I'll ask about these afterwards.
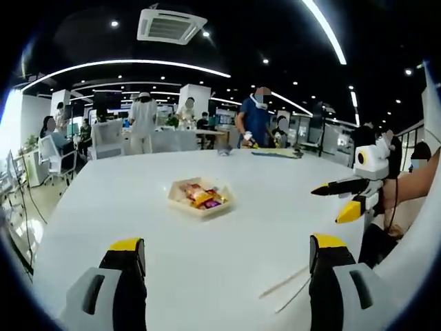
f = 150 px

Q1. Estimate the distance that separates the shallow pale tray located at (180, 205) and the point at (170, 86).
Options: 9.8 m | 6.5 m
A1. 6.5 m

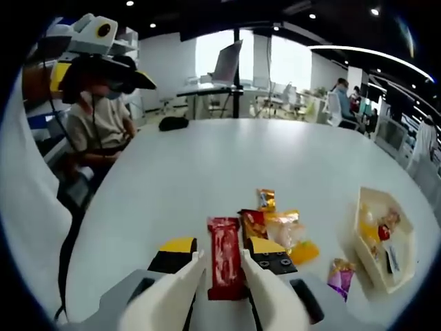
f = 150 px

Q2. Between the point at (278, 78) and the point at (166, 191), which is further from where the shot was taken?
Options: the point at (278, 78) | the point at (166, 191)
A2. the point at (278, 78)

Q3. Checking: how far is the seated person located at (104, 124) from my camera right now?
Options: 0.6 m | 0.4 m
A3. 0.6 m

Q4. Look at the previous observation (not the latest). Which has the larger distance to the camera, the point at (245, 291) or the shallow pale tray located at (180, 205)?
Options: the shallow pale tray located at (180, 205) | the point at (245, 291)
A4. the shallow pale tray located at (180, 205)

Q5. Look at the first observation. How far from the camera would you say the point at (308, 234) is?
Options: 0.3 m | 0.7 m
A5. 0.3 m

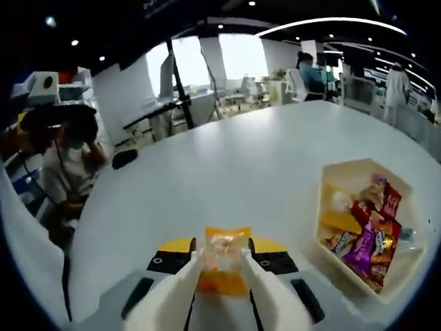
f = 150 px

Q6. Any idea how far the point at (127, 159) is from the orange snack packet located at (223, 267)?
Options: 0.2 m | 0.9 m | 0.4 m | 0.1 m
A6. 0.4 m

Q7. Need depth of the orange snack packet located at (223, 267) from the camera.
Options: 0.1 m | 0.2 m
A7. 0.1 m

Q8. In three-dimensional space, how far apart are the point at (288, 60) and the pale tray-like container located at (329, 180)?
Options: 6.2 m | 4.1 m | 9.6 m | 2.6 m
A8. 6.2 m

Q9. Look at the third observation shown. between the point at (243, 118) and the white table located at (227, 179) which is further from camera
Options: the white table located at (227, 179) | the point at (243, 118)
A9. the point at (243, 118)

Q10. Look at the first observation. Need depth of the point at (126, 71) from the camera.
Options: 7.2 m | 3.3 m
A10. 3.3 m

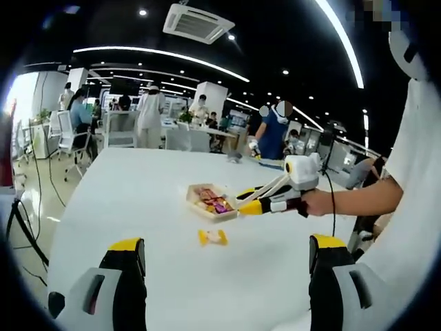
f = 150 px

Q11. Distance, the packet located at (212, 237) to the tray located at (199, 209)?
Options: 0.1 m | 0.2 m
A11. 0.1 m

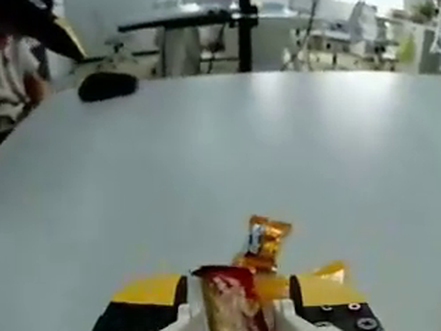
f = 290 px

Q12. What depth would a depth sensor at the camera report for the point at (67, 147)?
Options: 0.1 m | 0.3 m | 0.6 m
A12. 0.3 m

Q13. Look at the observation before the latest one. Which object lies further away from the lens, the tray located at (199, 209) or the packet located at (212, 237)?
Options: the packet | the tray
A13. the tray

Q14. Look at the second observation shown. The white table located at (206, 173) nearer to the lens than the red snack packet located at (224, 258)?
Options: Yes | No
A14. No

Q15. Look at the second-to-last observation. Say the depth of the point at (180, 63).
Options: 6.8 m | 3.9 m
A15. 3.9 m

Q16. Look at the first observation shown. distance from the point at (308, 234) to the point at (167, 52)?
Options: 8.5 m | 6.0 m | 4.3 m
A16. 4.3 m

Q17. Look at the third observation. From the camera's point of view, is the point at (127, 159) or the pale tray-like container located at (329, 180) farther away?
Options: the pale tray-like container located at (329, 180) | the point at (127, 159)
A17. the point at (127, 159)

